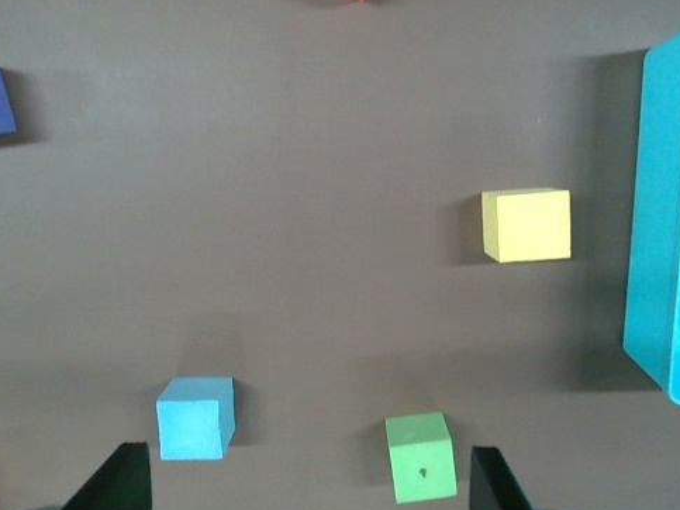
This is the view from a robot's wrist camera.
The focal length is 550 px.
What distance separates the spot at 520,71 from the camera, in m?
0.511
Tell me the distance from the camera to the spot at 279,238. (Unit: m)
0.543
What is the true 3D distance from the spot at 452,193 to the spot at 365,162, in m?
0.090
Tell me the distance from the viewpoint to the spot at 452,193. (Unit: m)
0.532
